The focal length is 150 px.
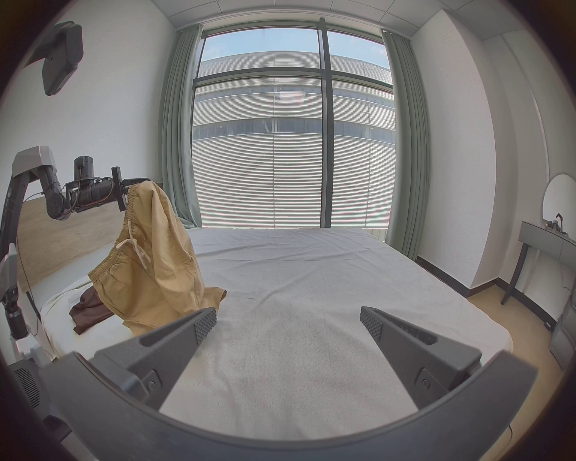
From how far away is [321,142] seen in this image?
1419 millimetres

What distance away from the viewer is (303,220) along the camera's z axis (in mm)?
1623

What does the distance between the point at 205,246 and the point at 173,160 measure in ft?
3.161

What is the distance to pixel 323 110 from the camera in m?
1.290

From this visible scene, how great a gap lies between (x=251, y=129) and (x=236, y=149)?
0.252 meters

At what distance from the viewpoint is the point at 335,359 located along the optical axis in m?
0.294

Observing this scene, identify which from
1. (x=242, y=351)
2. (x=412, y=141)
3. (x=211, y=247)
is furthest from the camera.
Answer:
(x=412, y=141)

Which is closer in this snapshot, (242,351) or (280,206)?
(242,351)

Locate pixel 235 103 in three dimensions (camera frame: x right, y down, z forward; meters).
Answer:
(-0.535, -1.297, 1.268)

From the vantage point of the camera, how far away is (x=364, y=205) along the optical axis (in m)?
1.486

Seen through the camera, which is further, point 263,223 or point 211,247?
point 263,223

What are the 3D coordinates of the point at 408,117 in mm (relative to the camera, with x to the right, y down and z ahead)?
(1219, -1141, 1087)

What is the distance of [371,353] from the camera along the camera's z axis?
0.950 ft

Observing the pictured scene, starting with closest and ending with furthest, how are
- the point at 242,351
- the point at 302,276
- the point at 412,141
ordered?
the point at 242,351, the point at 302,276, the point at 412,141

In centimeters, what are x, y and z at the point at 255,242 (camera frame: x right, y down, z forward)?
(-22.7, 8.5, 107.7)

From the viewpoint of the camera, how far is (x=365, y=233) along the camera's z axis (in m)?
1.307

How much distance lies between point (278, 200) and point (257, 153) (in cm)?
51.9

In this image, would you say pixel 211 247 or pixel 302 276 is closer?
pixel 302 276

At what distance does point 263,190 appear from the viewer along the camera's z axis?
1.522 m

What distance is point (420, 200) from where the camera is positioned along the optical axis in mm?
1303

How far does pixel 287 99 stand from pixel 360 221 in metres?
1.462

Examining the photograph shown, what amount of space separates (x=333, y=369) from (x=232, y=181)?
159.1 cm

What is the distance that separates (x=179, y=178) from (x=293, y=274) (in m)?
1.411
